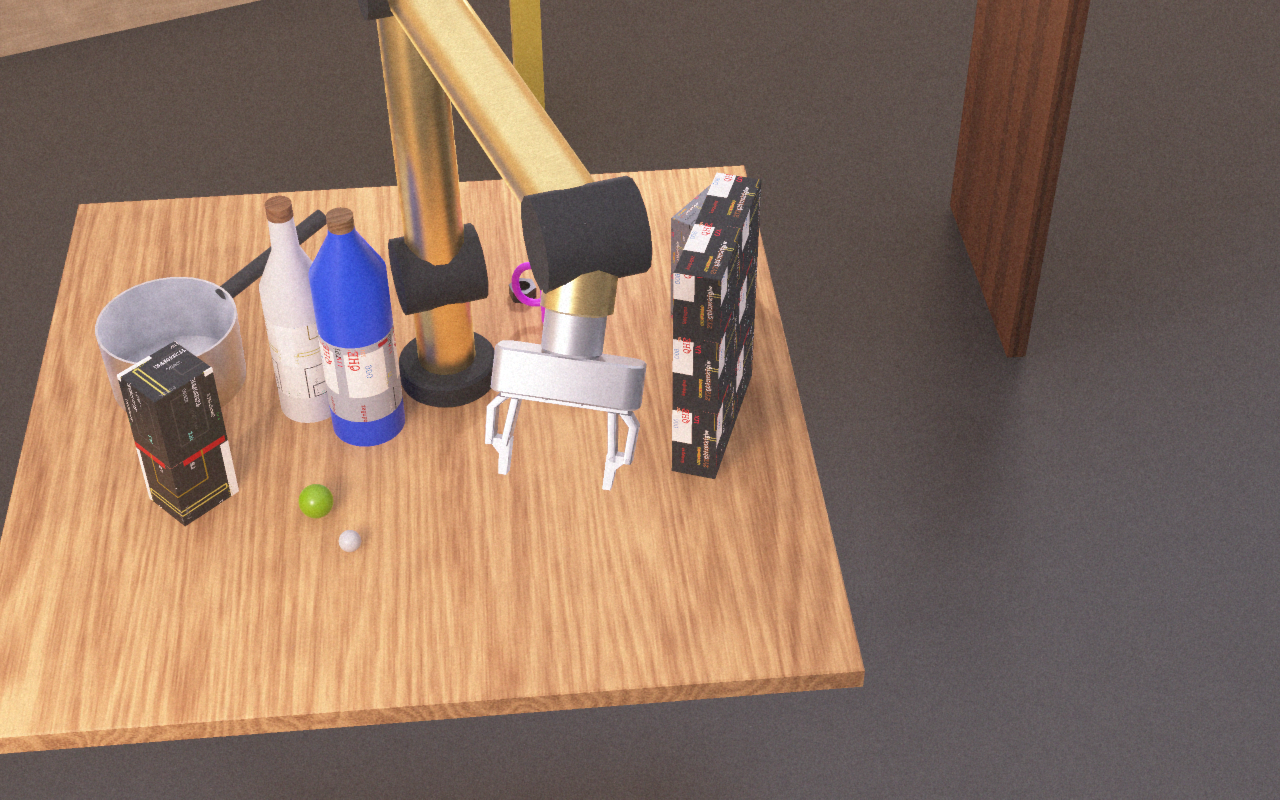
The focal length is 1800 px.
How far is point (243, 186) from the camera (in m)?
3.82
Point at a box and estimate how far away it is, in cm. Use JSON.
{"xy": [179, 432], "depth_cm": 199.2}
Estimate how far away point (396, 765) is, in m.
2.71
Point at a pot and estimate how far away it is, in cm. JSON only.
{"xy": [184, 321], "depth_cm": 230.4}
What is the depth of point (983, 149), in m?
3.46
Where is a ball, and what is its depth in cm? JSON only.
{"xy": [349, 541], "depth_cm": 202.4}
